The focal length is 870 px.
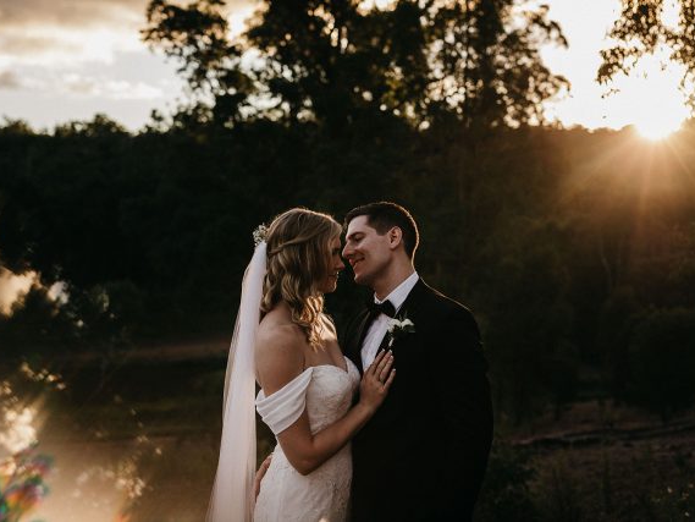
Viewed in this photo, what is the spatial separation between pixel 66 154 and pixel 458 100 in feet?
107

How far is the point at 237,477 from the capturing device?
496 cm

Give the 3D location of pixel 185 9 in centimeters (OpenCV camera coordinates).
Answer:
(-383, -593, 2039)

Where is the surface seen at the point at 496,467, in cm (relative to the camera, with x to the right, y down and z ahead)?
(179, 247, 1042)

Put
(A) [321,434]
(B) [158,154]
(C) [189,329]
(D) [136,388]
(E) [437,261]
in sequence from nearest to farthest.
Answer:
(A) [321,434] < (E) [437,261] < (B) [158,154] < (D) [136,388] < (C) [189,329]

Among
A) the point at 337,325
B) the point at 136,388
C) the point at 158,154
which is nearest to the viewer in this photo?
the point at 337,325

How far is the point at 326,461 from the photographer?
4.70 metres

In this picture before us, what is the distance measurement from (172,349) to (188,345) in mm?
667

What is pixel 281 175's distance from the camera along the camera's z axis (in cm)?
2075

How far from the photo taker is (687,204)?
82.8 feet

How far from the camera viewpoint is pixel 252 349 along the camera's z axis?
490 cm

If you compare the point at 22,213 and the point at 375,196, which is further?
the point at 22,213

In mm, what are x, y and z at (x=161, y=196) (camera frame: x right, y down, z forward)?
(-8019, -2796, 37375)

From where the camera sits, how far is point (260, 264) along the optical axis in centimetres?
495

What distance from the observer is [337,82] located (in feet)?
65.6

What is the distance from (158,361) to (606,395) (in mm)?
16617

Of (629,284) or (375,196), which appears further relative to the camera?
(629,284)

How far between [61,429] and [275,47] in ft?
49.7

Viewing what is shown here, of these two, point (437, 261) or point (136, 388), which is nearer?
point (437, 261)

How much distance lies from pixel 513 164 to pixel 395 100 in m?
3.52

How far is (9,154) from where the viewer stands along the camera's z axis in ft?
171

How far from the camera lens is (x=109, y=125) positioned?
61.5m

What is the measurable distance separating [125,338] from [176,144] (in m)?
12.9
